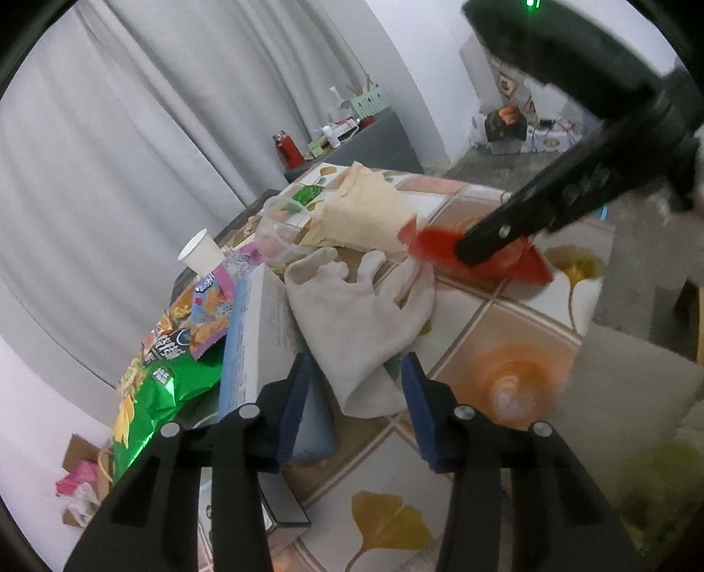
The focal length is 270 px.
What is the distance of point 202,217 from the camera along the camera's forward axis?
102.1 centimetres

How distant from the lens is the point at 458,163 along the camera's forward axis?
1271mm

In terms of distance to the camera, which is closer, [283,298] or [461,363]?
[461,363]

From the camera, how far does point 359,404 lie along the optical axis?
5.52 inches

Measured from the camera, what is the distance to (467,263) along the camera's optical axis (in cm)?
13.3

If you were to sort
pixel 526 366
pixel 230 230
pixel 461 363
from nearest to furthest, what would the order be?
pixel 526 366 < pixel 461 363 < pixel 230 230

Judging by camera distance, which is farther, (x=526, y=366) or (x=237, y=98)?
(x=237, y=98)

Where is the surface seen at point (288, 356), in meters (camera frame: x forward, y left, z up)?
(0.150, 0.036, -0.033)

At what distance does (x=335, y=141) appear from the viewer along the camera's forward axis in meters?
1.004

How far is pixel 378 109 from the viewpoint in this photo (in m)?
1.096

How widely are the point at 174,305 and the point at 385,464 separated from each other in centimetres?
49.2

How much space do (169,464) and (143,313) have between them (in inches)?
50.02

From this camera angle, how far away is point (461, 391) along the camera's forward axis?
0.129m

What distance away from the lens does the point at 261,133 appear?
40.97 inches

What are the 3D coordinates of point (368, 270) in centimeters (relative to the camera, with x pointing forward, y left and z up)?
(21.2, -1.2, 2.1)

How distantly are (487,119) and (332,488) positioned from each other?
155.1cm

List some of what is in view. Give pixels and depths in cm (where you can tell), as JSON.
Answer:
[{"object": "book", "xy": [255, 343], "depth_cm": 13.3}, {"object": "tan paper bag", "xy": [361, 215]}, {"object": "paper cup", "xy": [200, 254], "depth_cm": 39.4}, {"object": "clear cup", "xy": [277, 232]}, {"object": "white glove", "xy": [361, 316], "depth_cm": 17.0}, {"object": "red wrapper", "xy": [515, 259], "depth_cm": 13.4}]

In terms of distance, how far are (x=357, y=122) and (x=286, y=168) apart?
0.402 meters
